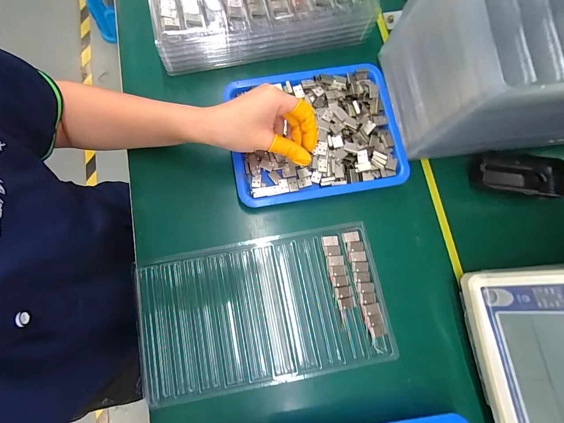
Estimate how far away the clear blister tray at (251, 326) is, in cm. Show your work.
Endpoints: (141, 337), (381, 288)
Physical size ≈ 29.2 cm
Size in pixels = sqrt((381 - 141)^2 + (337 - 288)^2) = 245 px
Focal length ≈ 270 px
Depth = focal length * physical size / size in pixels = 270 * 29.2 / 245 = 32.2 cm
